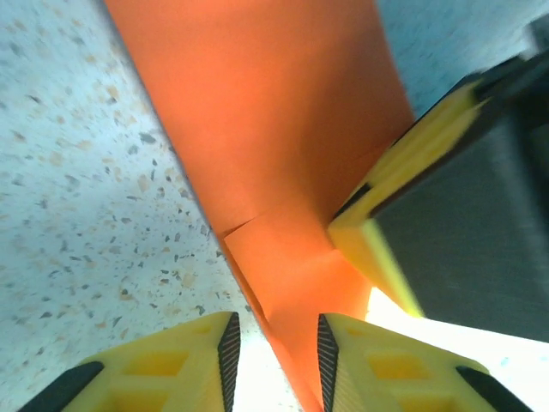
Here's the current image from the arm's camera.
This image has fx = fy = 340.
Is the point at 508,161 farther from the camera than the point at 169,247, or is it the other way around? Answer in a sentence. Given the point at 508,161 and the point at 169,247, the farther one from the lens is the point at 169,247.
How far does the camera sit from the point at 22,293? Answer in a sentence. From the look of it, the point at 22,293 is 4.0 in from the camera.
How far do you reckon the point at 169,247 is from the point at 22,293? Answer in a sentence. A string stretched from the point at 169,247 to the point at 22,293 would measure 1.8 in.
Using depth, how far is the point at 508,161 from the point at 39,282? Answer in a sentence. The estimated distance from the point at 39,282 to the point at 508,161 is 5.1 in.
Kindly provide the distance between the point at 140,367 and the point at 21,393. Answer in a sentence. The distance from the point at 140,367 to the point at 21,393 is 2.7 in.
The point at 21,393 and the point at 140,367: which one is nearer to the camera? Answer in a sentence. Between the point at 140,367 and the point at 21,393, the nearer to the camera turns out to be the point at 140,367.
